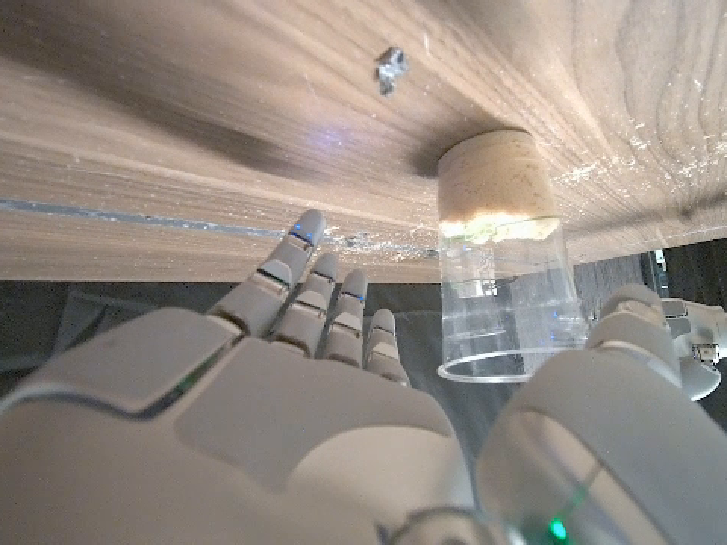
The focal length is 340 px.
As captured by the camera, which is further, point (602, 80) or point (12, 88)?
point (602, 80)

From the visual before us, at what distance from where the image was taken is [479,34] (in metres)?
0.12

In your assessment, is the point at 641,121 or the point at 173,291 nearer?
the point at 641,121

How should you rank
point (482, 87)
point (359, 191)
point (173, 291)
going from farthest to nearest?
point (173, 291)
point (359, 191)
point (482, 87)

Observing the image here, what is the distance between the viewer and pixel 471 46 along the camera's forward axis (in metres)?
0.13

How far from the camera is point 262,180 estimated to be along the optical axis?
0.22 m

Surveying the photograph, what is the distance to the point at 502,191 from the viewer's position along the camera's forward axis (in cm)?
17.6

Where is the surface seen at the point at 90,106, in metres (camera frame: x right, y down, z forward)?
(-0.107, -0.060, 0.142)

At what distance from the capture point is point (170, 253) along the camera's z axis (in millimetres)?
363

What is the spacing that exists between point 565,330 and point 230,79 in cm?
18.0

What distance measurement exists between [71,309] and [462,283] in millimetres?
498

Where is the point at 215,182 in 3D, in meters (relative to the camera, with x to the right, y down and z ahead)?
(-0.090, -0.051, 0.214)

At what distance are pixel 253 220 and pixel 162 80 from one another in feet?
0.52

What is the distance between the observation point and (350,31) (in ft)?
0.38

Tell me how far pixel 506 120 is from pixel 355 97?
85 millimetres

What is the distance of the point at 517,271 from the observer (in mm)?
170

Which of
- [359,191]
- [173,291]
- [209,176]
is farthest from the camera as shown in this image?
[173,291]

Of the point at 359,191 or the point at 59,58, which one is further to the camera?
the point at 359,191

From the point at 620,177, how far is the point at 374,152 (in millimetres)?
232

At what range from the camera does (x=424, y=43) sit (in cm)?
12.3

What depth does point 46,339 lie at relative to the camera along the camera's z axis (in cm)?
42.9

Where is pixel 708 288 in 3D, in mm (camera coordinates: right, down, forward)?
(1678, 72, 1527)

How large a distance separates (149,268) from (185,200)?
0.22 meters
